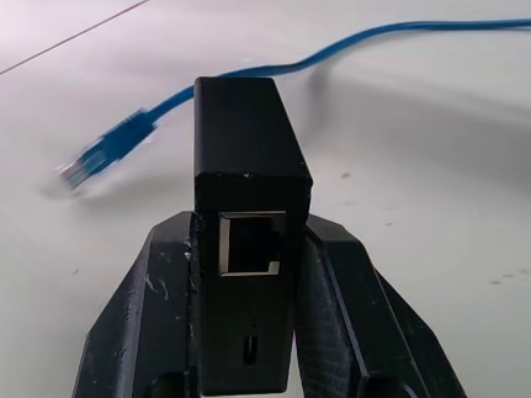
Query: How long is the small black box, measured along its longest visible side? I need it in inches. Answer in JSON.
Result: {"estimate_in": 2.7}
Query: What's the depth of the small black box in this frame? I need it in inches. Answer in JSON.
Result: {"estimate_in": 3.2}
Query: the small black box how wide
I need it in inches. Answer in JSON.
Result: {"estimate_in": 0.7}
